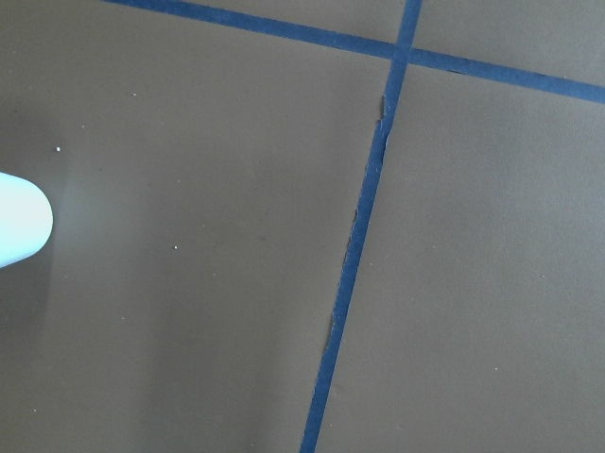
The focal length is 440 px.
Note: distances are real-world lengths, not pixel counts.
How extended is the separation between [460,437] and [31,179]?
0.35 metres

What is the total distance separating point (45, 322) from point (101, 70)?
0.596 feet

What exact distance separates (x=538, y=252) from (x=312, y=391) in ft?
0.58

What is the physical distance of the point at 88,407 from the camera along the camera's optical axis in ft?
1.02

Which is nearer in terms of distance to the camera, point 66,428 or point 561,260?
point 561,260

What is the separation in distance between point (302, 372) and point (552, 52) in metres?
0.27

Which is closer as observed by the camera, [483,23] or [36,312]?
[483,23]

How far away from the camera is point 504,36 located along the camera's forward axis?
0.28 m

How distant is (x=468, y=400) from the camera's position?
0.29 meters

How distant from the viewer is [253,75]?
0.29 meters

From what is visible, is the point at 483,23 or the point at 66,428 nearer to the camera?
the point at 483,23

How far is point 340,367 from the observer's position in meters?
0.30

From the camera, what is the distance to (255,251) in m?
0.30

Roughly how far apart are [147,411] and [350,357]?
0.15 m

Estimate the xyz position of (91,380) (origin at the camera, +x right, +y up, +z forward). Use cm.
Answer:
(-15.1, -11.1, 31.1)

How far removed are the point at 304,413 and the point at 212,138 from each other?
7.87 inches

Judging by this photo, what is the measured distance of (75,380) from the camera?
0.31 m

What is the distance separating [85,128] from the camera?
30.1 centimetres

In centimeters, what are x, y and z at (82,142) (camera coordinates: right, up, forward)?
(-15.3, 5.7, 30.2)

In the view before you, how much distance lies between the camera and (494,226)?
28.7cm

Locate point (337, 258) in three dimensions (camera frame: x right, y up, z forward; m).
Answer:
(0.023, -0.022, 0.295)
